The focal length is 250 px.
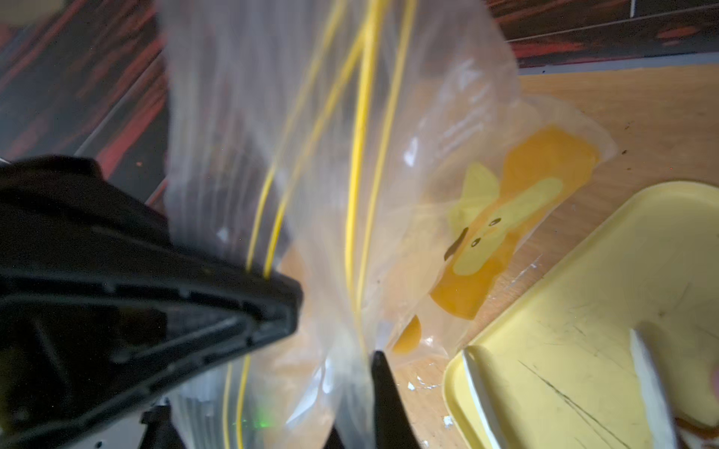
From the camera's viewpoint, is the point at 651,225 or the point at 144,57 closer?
the point at 651,225

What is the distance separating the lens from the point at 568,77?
0.377 metres

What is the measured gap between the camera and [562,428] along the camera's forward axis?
20.9 cm

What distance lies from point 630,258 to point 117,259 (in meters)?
0.357

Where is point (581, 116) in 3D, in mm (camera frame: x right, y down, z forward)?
(281, -128, 325)

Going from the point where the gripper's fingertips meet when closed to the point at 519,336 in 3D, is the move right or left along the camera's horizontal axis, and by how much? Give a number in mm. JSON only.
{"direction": "right", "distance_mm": 158}

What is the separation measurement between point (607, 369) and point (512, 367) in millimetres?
71

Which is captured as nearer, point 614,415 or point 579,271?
point 614,415

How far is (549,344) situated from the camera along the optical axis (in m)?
0.240

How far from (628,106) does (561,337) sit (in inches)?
11.02

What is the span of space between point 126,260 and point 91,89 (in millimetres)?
577

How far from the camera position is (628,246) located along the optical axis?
0.241 metres

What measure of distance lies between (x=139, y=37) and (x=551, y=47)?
2.268 ft

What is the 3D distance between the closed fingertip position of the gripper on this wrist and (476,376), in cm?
22.4

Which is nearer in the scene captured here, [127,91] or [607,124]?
[607,124]

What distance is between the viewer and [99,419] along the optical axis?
71 mm

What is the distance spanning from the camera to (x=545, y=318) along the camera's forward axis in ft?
0.822

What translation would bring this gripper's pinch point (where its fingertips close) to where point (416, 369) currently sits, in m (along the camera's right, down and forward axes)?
(0.063, 0.113, 0.206)

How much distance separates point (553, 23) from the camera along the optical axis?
37.4cm

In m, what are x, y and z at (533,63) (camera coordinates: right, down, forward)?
(0.296, -0.259, 0.440)

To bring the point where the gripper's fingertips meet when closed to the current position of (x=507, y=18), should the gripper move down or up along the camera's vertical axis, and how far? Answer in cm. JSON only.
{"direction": "up", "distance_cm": 36.1}

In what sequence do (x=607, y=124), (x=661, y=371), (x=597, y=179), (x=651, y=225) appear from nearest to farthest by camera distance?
(x=661, y=371) → (x=651, y=225) → (x=597, y=179) → (x=607, y=124)

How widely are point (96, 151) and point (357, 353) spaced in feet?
2.000

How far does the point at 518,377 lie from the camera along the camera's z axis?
24.2 centimetres

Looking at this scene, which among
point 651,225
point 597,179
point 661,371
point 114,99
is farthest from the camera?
point 114,99

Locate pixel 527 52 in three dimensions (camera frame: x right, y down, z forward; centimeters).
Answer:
(28.3, -27.4, 43.4)

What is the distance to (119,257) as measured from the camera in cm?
6.4
